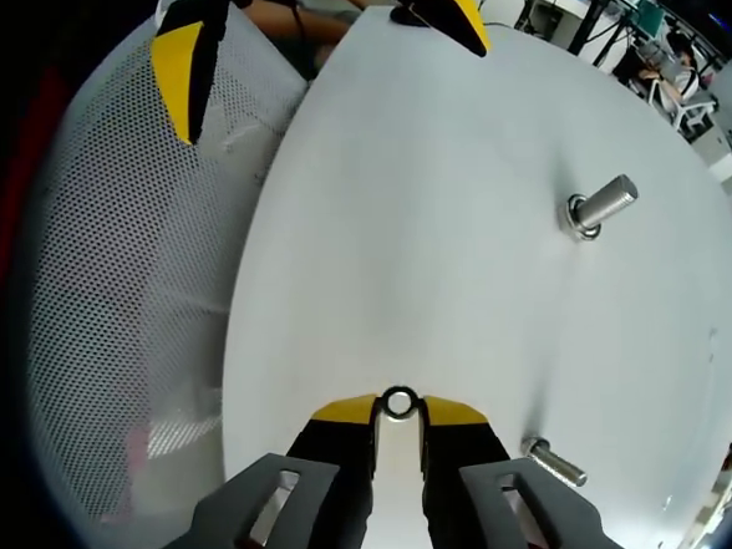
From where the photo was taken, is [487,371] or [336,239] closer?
[487,371]

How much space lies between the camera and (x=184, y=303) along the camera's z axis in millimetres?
171

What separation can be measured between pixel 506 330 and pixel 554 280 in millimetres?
51

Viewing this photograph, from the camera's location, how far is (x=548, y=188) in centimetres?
15.9

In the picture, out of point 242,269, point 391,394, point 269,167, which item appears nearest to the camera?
point 391,394

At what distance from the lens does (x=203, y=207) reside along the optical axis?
17.0 cm

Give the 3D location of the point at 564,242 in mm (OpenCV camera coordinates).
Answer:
(141, -25, 149)

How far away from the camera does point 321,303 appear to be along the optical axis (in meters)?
0.153

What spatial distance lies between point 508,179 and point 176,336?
0.279m

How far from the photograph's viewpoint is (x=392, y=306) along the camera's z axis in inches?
5.87

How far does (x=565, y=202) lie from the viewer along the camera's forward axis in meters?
0.143

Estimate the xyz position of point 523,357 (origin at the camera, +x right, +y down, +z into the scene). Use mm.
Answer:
(95, 51, 135)

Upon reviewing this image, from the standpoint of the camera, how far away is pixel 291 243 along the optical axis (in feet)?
0.536

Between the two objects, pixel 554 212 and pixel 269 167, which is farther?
pixel 269 167

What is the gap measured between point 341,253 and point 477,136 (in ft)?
0.456

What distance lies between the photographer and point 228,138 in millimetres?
170

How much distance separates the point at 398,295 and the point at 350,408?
7.7 cm

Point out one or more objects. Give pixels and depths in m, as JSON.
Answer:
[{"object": "small bolt", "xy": [559, 466], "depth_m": 0.084}, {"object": "washer", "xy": [398, 403], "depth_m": 0.121}]
